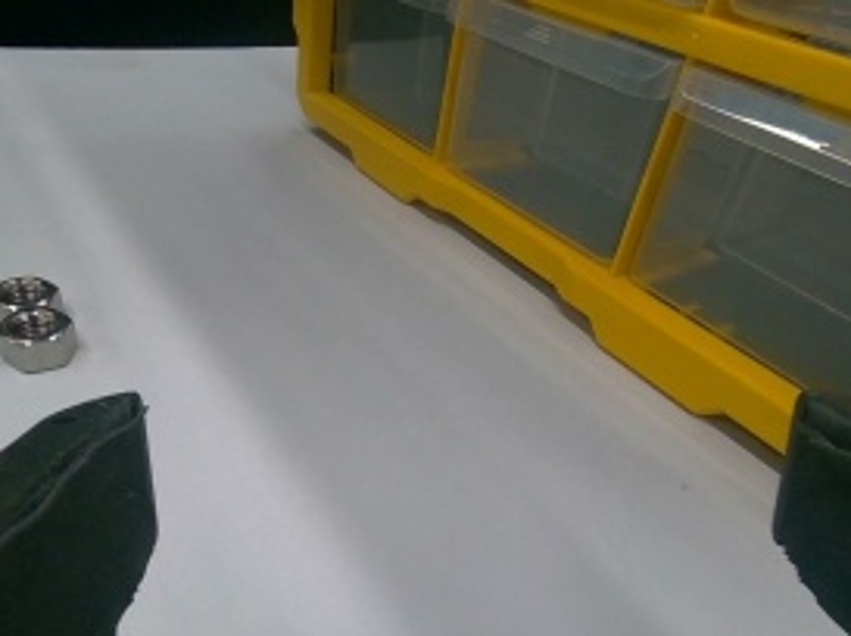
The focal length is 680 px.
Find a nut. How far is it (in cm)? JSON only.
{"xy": [35, 332], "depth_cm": 22.3}
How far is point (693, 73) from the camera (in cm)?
21.8
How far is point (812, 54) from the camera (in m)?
0.189
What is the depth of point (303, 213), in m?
0.342
